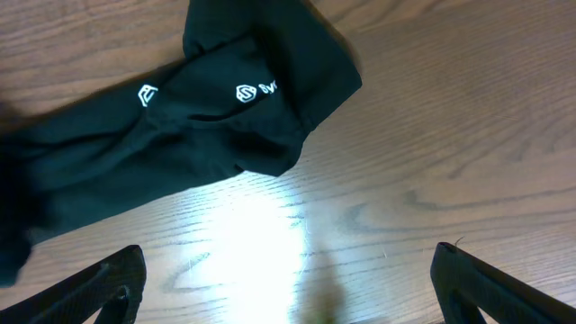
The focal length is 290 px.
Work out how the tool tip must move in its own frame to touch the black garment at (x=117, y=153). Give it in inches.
left 6.5 inches, down 1.6 inches and forward 7.4 inches
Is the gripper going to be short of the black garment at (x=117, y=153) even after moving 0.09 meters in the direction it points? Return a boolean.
true
